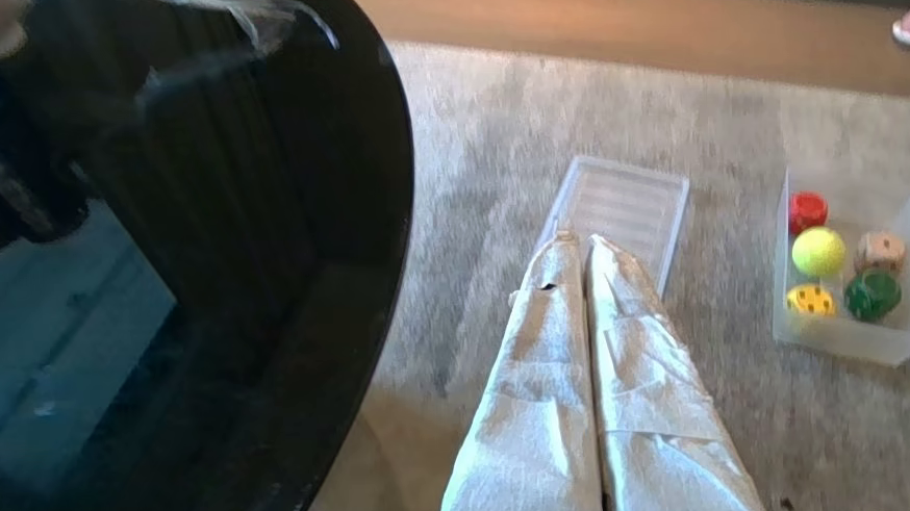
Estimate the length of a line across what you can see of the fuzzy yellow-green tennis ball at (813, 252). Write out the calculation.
True size ~ 6.9 cm
Opposite edges: (791, 252), (845, 252)
Size in pixels = 845 - 791 = 54 px
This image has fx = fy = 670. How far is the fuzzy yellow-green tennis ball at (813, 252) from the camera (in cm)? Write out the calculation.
Distance = focal length * true size / size in pixels = 670 * 6.9 / 54 = 85.6 cm
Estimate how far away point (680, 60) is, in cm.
126.3
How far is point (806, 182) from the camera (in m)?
1.002
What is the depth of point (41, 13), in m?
0.540
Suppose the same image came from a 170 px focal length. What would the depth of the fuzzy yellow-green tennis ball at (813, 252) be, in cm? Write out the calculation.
Distance = focal length * true size / size in pixels = 170 * 6.9 / 54 = 21.7 cm
